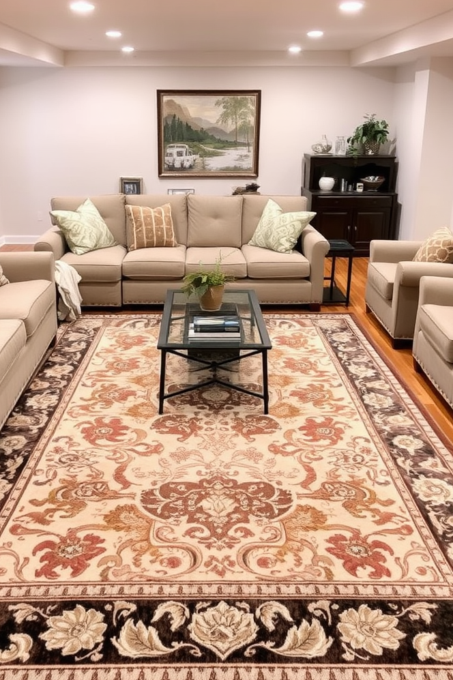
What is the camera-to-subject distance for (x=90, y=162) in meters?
7.71

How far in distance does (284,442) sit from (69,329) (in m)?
2.33

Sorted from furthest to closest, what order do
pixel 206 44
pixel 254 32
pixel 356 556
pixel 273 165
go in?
pixel 273 165 > pixel 206 44 > pixel 254 32 > pixel 356 556

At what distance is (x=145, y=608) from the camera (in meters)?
2.25

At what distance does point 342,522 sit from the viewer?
274 centimetres

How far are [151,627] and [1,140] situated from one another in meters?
6.96

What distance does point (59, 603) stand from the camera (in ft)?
7.39

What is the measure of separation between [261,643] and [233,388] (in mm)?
1827

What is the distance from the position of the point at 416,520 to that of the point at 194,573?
101 centimetres

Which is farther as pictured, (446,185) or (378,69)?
(378,69)

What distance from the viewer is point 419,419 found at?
3.61m

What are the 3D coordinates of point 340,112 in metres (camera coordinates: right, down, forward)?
(1.44, -2.89, 7.63)

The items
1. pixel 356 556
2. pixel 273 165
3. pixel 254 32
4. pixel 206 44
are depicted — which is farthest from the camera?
pixel 273 165

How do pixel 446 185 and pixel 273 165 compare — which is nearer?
pixel 446 185

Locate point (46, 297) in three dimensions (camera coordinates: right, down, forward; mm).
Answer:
(-1236, -293, 4158)

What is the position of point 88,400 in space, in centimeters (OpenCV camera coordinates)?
(-84, 36, 376)

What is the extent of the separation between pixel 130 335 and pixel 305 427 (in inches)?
72.2

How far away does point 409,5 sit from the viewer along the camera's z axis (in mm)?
4143

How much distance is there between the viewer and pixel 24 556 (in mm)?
2480

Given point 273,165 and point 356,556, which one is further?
point 273,165

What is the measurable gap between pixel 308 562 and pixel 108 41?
558cm

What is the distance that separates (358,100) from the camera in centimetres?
758

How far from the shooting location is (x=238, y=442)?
131 inches
